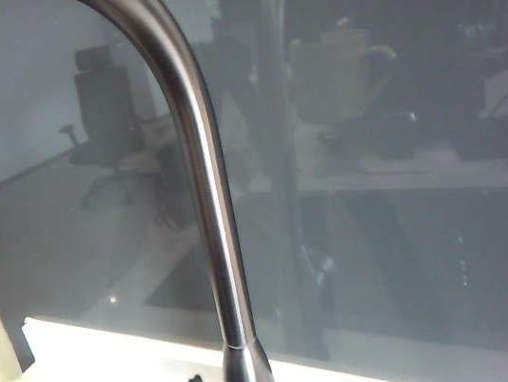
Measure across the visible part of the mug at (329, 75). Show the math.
True span ~ 6.0 cm
Edge pixels: (290, 75), (390, 75)
Apparent span = 390 - 290 = 100 px
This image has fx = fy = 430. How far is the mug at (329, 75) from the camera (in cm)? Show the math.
Distance from the camera = focal length * true span / apparent span = 430 * 6.0 / 100 = 25.8 cm
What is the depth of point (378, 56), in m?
0.257
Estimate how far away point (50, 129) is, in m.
0.388
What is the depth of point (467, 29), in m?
0.234
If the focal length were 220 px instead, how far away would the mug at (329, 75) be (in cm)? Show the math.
Distance from the camera = focal length * true span / apparent span = 220 * 6.0 / 100 = 13.2 cm
